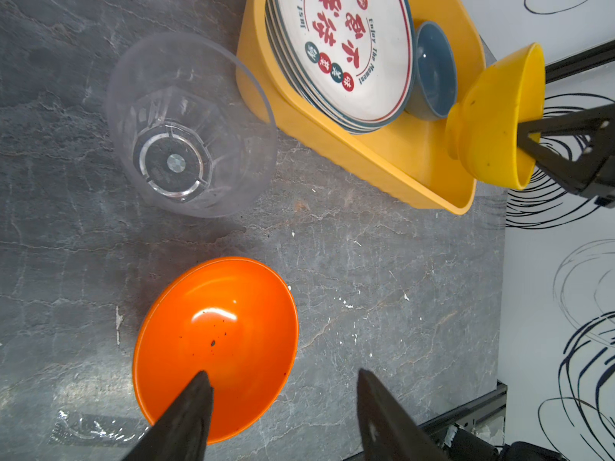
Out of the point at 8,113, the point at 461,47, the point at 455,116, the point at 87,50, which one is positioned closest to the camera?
the point at 8,113

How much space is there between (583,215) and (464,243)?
322mm

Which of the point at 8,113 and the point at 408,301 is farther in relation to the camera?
the point at 408,301

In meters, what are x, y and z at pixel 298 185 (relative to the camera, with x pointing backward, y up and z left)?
(-0.274, 0.044, 0.011)

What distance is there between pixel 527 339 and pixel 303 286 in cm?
67.0

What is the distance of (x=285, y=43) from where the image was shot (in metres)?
0.214

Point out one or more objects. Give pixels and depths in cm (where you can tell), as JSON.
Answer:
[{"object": "orange bowl", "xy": [223, 327], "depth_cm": 21.2}, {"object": "clear cup", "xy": [183, 128]}]

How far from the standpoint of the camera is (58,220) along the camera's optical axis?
0.497 feet

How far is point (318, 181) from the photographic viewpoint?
292mm

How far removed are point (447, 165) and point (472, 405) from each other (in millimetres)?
457

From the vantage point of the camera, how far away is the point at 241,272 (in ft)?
0.608

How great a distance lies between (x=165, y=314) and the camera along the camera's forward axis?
0.161m

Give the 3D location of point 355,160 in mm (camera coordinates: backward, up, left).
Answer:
(-261, 64, -46)

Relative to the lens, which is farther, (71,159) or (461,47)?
(461,47)

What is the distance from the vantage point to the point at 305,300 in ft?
0.916

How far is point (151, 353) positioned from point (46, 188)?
0.117 m

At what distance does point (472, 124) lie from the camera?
0.254m

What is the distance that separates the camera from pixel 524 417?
2.095ft
